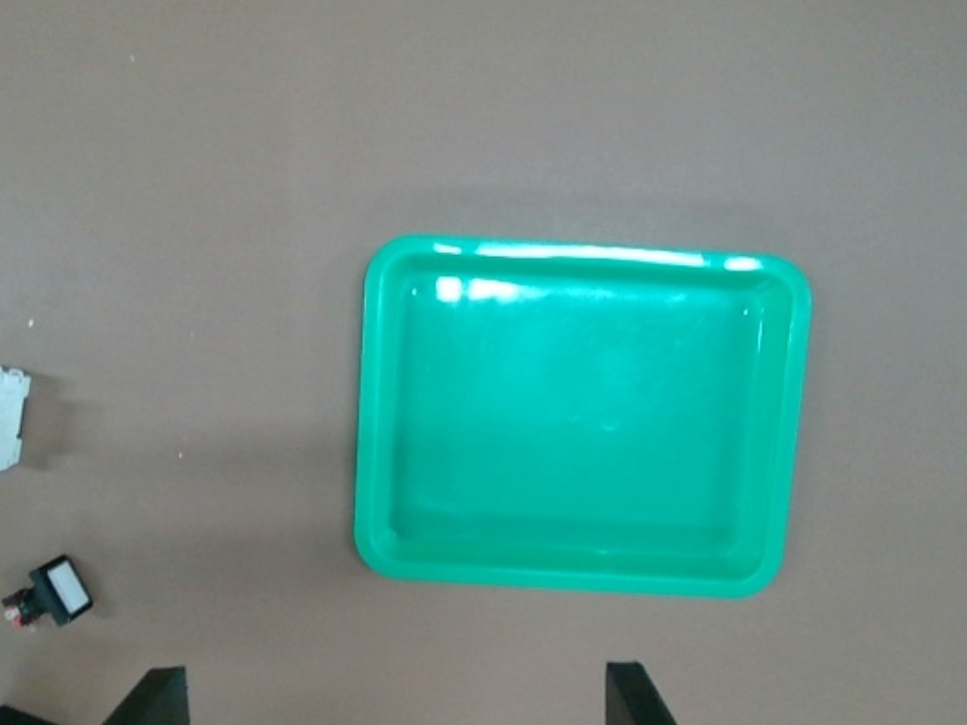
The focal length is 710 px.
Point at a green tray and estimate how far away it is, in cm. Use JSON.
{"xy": [579, 407], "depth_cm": 56.1}
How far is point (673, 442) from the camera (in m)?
0.562
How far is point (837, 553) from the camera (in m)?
0.569
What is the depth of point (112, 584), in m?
0.588
